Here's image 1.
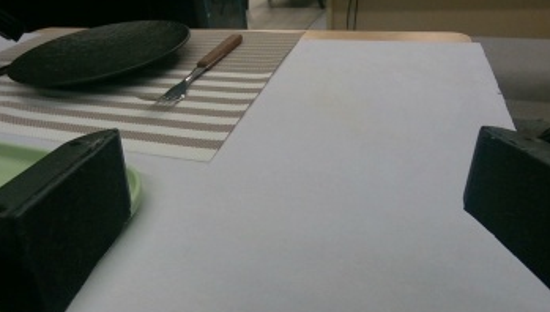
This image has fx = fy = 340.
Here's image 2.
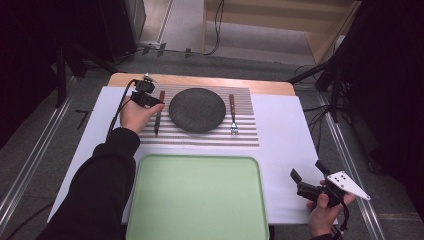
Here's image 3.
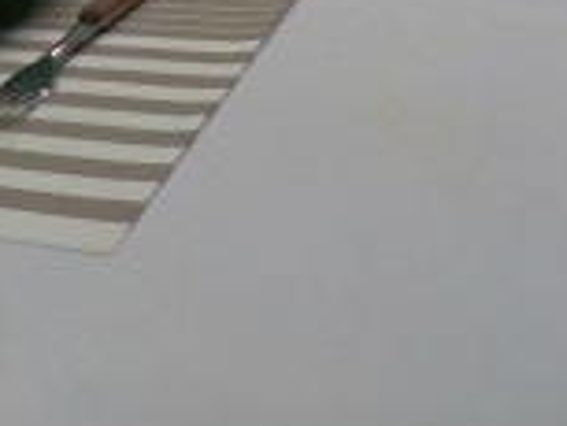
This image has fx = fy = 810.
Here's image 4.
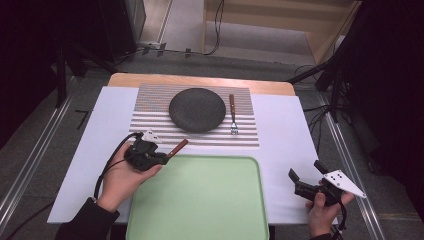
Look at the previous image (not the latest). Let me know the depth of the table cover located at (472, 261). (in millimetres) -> I'd estimate 223 millimetres.
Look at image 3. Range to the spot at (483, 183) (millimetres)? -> About 254 millimetres.
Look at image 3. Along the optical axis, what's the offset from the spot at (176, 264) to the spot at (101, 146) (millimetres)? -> Something like 57 millimetres.
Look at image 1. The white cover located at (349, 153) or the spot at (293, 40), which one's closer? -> The nearer one is the white cover located at (349, 153).
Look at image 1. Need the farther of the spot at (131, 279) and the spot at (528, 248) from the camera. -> My answer is the spot at (131, 279).
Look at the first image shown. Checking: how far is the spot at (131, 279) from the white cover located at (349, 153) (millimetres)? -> About 153 millimetres, straight-line.
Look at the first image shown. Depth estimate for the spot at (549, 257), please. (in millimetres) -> Around 70 millimetres.
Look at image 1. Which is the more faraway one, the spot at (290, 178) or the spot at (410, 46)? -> The spot at (410, 46) is further away.
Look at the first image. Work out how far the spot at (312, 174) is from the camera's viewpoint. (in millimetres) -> It's about 224 millimetres away.
